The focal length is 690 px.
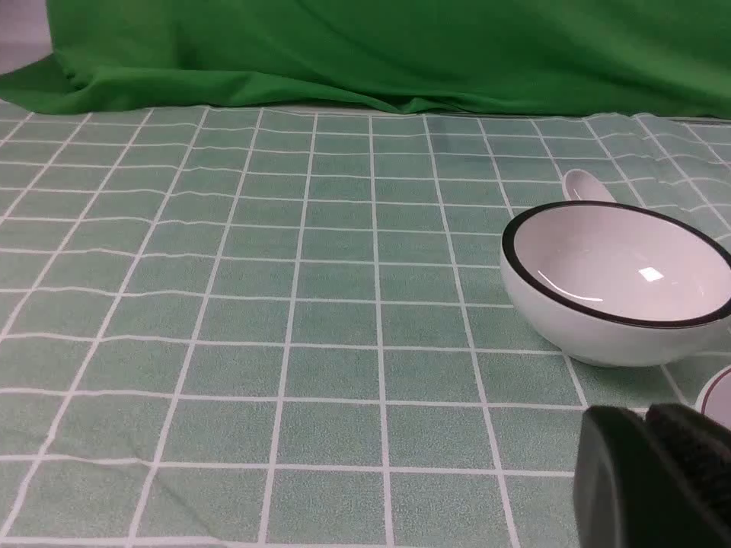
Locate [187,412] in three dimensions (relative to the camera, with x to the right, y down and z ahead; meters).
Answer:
(-0.079, 0.062, 0.307)

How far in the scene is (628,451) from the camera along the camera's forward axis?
0.10 metres

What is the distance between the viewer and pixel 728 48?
60.5 cm

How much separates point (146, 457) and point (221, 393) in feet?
0.15

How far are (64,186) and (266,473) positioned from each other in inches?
11.18

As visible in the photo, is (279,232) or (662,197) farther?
(662,197)

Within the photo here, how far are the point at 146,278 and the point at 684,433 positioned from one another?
1.090ft

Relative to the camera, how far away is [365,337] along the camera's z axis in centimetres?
35.6

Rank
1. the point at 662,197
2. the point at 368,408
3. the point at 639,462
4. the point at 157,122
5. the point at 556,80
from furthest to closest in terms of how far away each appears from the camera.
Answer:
the point at 556,80 → the point at 157,122 → the point at 662,197 → the point at 368,408 → the point at 639,462

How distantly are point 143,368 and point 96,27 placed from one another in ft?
1.23

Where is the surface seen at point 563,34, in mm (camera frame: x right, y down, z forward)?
(170, -205, 593)

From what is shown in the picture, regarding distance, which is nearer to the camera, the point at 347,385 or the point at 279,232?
the point at 347,385

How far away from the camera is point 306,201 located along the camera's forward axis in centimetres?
47.0

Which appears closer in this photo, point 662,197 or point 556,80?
point 662,197

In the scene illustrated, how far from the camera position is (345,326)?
0.36m

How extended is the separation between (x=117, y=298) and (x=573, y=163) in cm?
35.5

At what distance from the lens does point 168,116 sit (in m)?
0.58

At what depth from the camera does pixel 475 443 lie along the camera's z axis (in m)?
0.30

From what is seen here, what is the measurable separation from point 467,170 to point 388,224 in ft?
0.34

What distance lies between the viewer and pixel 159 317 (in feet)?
1.18

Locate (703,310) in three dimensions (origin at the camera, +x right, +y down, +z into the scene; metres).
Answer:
(0.155, 0.017, 0.316)

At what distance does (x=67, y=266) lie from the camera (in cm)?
39.3

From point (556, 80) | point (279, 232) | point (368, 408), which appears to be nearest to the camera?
point (368, 408)
